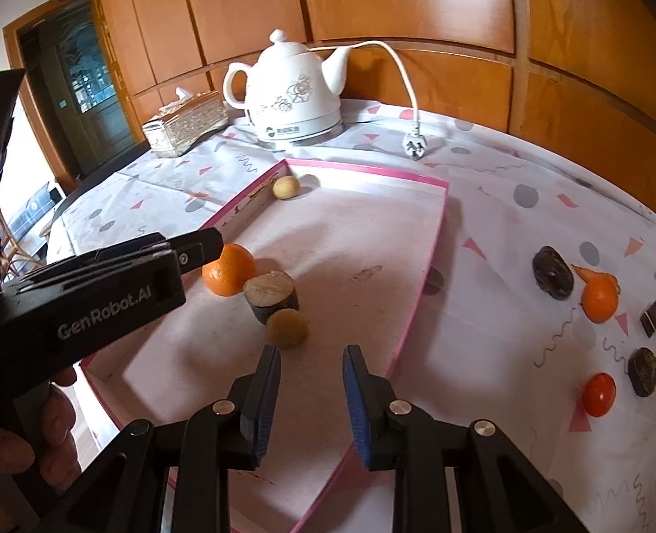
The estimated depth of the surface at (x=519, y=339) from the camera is 16.3 cm.
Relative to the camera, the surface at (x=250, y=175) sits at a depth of 35.8 cm.
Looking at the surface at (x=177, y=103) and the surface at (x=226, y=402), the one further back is the surface at (x=177, y=103).
